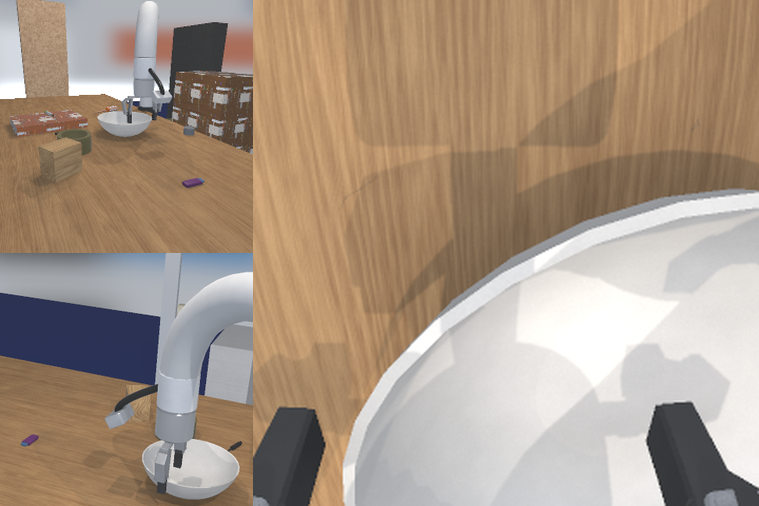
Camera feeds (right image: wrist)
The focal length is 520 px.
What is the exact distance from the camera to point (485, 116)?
0.135 m

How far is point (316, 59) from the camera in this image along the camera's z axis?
0.125m

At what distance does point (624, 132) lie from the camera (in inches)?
5.45

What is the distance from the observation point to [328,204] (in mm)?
144

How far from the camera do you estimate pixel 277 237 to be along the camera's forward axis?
0.486 ft

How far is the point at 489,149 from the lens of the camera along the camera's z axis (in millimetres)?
139

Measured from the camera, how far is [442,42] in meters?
0.125
